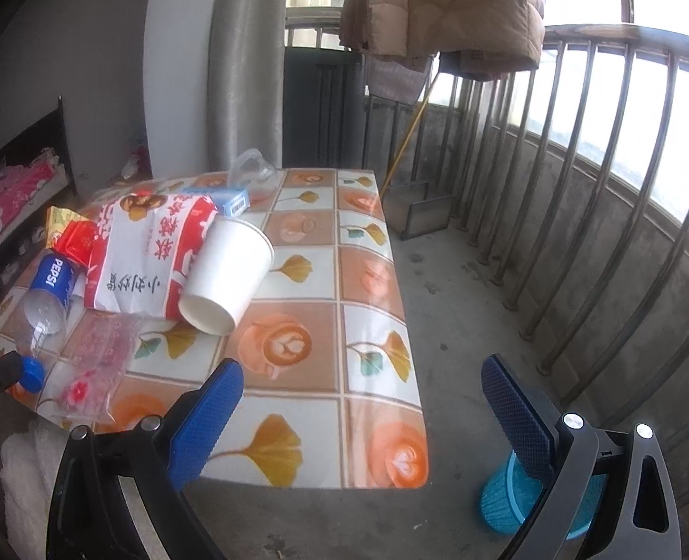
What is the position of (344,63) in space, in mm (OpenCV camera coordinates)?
(-15, -731, 791)

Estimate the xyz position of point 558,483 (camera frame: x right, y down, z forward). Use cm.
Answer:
(4.5, 4.4, 3.8)

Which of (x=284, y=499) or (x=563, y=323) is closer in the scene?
(x=284, y=499)

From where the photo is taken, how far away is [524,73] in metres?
0.753

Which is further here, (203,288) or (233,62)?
(233,62)

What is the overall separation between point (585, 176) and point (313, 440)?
3.316 ft

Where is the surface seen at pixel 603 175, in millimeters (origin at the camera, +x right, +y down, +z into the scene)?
(645, -267, 482)

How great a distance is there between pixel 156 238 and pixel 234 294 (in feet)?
0.439

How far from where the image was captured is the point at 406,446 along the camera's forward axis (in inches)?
7.23

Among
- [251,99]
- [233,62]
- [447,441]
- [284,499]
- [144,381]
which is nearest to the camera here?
[144,381]

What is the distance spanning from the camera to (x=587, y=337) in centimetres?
66.6

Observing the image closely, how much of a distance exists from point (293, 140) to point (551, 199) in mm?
920

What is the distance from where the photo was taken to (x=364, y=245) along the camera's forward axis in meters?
0.360

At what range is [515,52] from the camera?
449 millimetres

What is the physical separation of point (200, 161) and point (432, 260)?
0.999 meters

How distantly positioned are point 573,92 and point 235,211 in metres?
0.976

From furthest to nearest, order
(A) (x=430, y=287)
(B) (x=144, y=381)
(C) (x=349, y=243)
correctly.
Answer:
(A) (x=430, y=287), (C) (x=349, y=243), (B) (x=144, y=381)

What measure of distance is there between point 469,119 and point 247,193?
137.0 centimetres

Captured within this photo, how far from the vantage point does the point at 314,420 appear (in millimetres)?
177

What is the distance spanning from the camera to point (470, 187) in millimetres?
1304

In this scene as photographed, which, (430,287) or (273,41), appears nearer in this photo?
(273,41)

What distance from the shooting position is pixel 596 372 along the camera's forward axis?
50.4 cm

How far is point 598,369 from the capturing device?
498 mm
